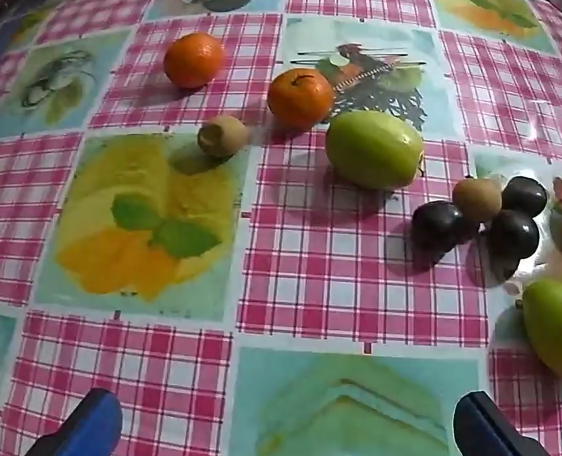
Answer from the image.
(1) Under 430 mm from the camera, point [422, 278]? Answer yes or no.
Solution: Yes.
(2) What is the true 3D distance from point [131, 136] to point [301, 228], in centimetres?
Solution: They're about 12.8 cm apart.
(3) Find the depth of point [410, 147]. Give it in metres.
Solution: Its depth is about 0.188 m.
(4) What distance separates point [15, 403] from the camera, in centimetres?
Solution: 16.5 cm, roughly.
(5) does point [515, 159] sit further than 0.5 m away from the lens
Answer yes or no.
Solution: No.
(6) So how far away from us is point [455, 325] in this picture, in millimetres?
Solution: Approximately 177 mm.
